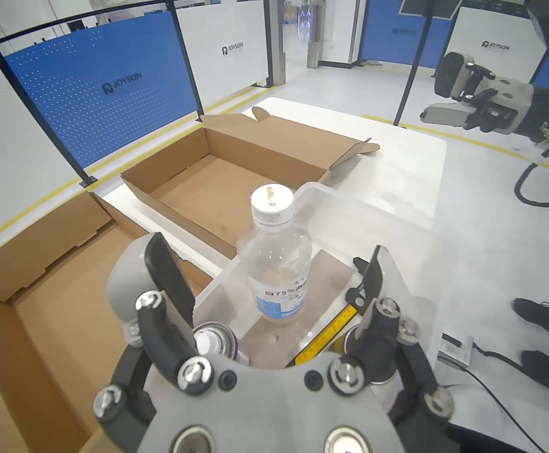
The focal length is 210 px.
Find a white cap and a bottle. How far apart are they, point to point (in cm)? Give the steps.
White cap: pixel (271, 200), depth: about 15.0 cm
Bottle: pixel (275, 250), depth: about 16.5 cm
Difference across the image: about 3.8 cm
Depth difference = 16.5 - 15.0 = 1.5 cm
Total distance = sqrt(difference across the image^2 + depth difference^2) = sqrt(3.8^2 + 1.5^2) = 4.1 cm
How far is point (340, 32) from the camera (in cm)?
327.4
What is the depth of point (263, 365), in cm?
23.5
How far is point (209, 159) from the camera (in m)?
0.497
